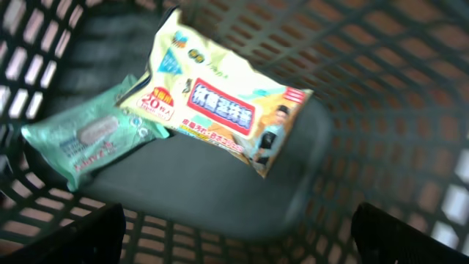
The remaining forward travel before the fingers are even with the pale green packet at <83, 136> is 15.4 cm.
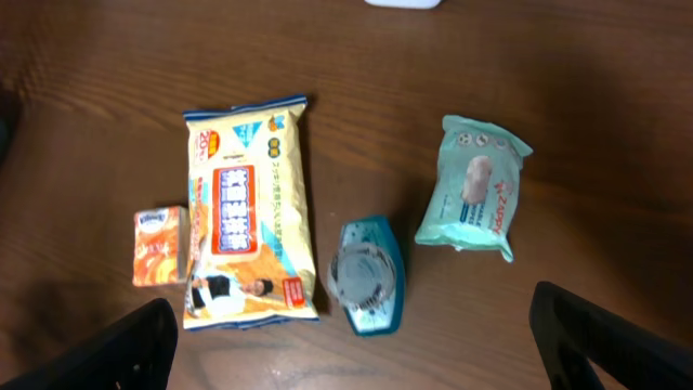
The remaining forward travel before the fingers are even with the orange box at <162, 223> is 22.6 cm.
